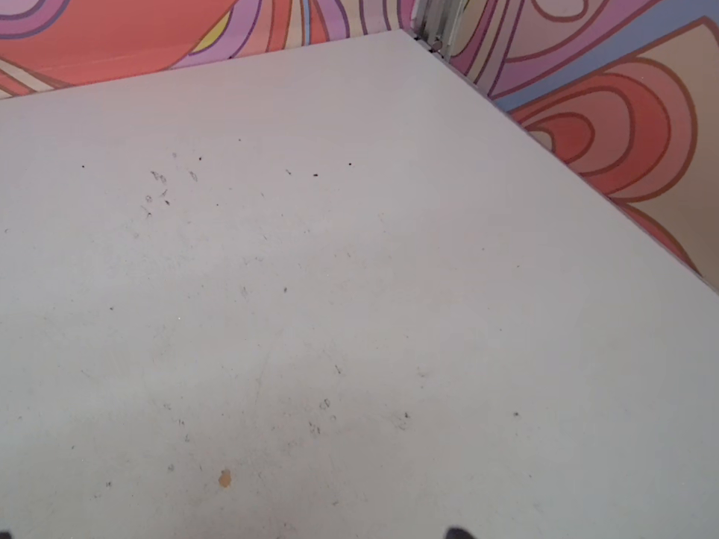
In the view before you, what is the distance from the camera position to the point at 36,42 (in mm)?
416

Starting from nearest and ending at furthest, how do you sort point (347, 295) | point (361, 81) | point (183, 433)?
1. point (183, 433)
2. point (347, 295)
3. point (361, 81)

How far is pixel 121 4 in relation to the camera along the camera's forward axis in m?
0.44

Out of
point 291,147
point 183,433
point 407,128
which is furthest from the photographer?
point 407,128

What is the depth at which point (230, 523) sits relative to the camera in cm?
21.9

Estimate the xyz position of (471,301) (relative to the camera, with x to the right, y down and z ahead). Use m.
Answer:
(0.062, 0.018, 0.334)

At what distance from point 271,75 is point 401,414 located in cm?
33.8

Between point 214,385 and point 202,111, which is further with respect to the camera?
point 202,111

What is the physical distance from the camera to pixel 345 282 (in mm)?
326

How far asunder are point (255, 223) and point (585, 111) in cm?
31.5

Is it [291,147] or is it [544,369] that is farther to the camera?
[291,147]

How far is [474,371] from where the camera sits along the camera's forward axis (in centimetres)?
30.1

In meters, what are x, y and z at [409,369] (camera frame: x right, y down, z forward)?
(0.023, 0.052, 0.294)

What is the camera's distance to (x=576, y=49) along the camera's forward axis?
0.49 m

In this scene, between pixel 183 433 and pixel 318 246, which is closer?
pixel 183 433

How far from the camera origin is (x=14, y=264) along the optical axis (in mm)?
282

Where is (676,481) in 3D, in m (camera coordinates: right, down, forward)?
(0.140, 0.093, 0.284)

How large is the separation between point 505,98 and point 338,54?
17.7 cm

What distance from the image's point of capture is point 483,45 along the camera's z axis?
0.58m

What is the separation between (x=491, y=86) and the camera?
1.928 feet

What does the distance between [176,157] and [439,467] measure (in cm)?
27.8

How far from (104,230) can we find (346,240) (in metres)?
0.17

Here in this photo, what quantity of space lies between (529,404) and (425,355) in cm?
5.4
